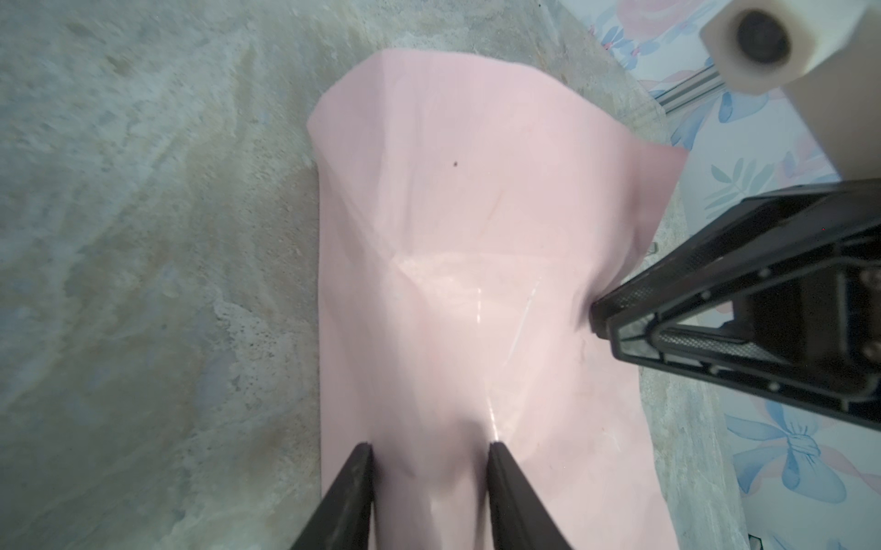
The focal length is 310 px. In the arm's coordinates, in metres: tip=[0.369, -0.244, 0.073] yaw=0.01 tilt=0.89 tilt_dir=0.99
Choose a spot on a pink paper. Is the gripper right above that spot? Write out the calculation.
Pink paper: pixel (493, 197)
Going straight down, the gripper lands at: (431, 460)
Offset right in the picture: about 0.001 m
Offset up in the picture: about 0.069 m
Picture right, in the arm's axes = (cos(yaw), sin(yaw)) = (cos(0.01), sin(0.01)) = (1.000, 0.010)
Picture up, in the arm's axes = (-sin(yaw), cos(yaw)) = (-0.010, 1.000)
Move = offset right * picture right + offset up * picture up = 0.001 * (1.000, 0.010) + 0.069 * (-0.010, 1.000) = (0.000, 0.069) m
Target = tip + move = (0.369, -0.244) + (0.000, 0.069) = (0.369, -0.175) m
Length of the move = sqrt(0.000^2 + 0.069^2) = 0.069 m
Lined up (within 0.02 m)? 0.069 >= 0.02, so no
